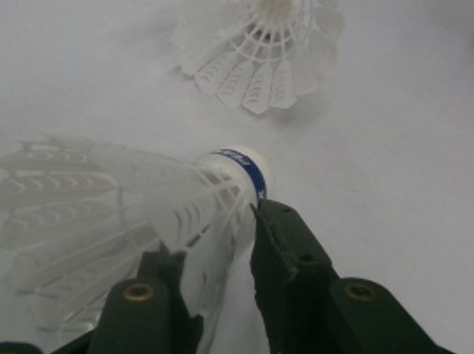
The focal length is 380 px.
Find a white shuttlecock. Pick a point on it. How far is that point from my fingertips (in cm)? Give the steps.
Where the fingertips would meet: at (224, 233), depth ≈ 11.4 cm
White shuttlecock: at (255, 42), depth ≈ 19.2 cm
Ahead = object depth − fingertip depth = 19.2 − 11.4 = 7.8 cm
Right of the fingertips ≈ 2.3 cm
Down from the fingertips ≈ -9.1 cm
Distance = √(ahead² + right² + down²) = √(7.8² + 2.3² + (-9.1)²) = 12.2 cm
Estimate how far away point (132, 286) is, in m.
0.071
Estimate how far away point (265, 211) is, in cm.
9.6
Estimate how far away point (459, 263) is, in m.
0.154
